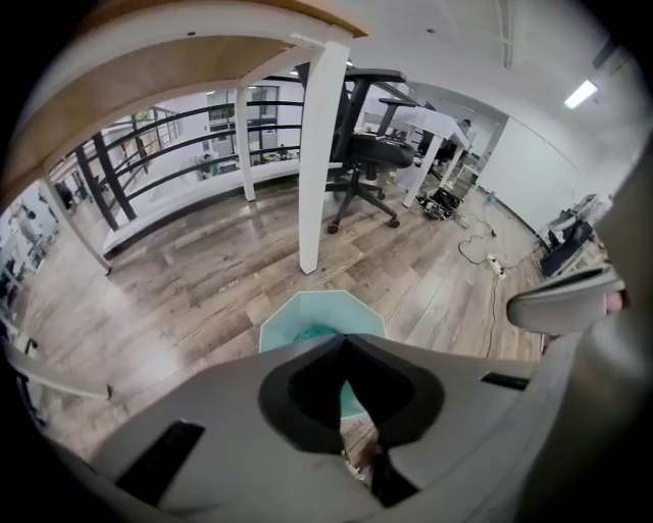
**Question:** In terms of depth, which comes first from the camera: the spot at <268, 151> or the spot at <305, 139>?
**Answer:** The spot at <305, 139>.

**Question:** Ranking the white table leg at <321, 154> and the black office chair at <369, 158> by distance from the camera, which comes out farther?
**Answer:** The black office chair.

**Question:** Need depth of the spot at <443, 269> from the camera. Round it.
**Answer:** 79 centimeters.

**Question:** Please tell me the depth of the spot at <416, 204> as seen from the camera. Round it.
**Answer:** 128 centimeters.

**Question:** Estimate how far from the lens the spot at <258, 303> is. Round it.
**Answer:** 52 centimeters.

